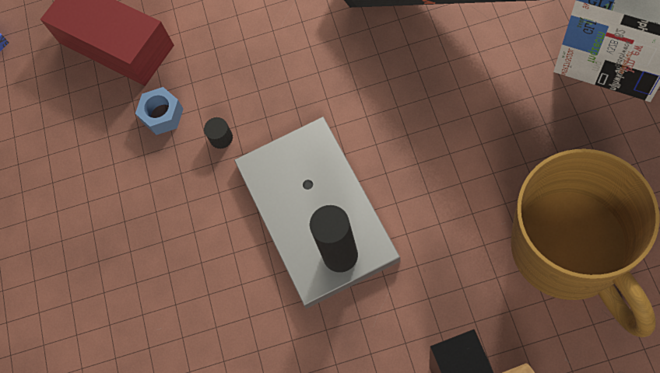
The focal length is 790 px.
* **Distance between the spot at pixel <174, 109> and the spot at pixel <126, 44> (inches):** 2
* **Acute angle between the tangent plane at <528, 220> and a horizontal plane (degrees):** 0
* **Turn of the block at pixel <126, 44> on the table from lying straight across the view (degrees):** 30
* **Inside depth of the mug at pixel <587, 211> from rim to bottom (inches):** 2
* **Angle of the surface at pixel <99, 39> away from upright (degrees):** 90
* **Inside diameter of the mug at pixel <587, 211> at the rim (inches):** 3
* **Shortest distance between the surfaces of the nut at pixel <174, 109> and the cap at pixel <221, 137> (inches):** 1
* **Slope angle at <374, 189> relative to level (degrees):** 0
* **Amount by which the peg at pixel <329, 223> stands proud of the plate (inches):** 2
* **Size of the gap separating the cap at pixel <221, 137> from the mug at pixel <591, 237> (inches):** 7
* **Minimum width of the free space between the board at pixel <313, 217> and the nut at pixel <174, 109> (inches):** 2
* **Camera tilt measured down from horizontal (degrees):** 68
